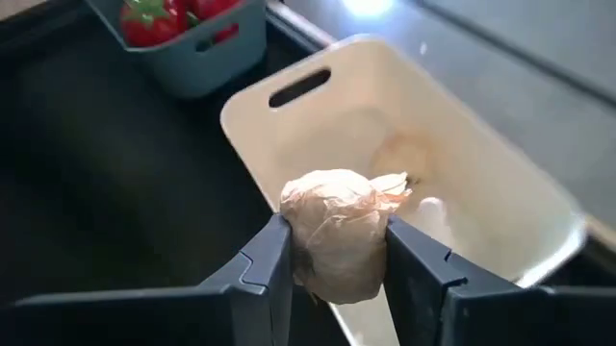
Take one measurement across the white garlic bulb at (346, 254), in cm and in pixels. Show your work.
Actual span ≈ 4.0 cm
Edges: (346, 169), (346, 303)
Span in the image = 303 - 169 = 134 px
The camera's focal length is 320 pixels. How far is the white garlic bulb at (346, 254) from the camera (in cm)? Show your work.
Distance = focal length × actual span / span in the image = 320 × 4.0 / 134 = 9.6 cm
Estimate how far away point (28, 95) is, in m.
0.344
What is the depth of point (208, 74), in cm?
29.8
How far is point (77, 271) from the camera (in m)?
0.247
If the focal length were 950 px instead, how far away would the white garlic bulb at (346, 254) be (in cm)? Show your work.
Distance = focal length × actual span / span in the image = 950 × 4.0 / 134 = 28.4 cm
